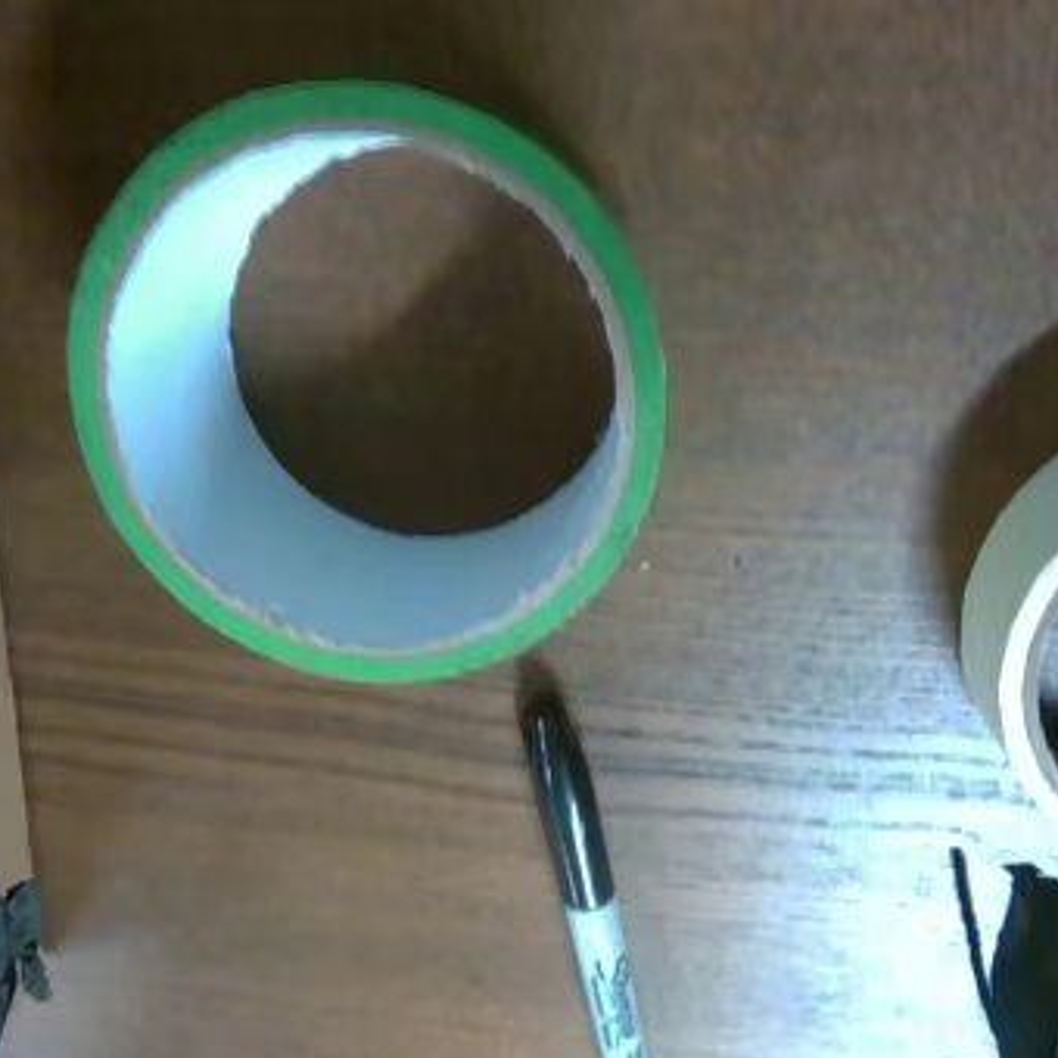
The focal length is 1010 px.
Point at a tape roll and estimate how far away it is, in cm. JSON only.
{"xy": [359, 602], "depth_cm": 17.9}
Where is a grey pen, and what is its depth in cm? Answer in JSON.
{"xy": [564, 791], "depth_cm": 21.8}
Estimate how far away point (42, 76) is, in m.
0.184
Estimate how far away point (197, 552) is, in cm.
16.5
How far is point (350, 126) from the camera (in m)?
0.134
